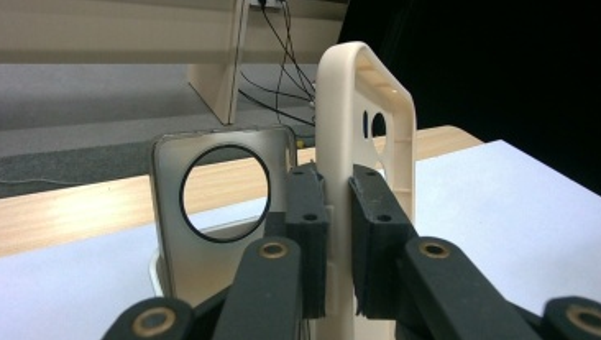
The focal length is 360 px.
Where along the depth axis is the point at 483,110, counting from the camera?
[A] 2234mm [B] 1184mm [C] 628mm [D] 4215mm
[B] 1184mm
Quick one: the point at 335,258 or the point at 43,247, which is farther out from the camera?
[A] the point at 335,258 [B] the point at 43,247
[B] the point at 43,247
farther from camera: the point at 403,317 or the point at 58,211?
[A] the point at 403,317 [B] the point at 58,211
[B] the point at 58,211
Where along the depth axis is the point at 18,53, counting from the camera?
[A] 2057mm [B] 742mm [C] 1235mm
[C] 1235mm
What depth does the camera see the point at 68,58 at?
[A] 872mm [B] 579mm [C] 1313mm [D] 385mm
[C] 1313mm
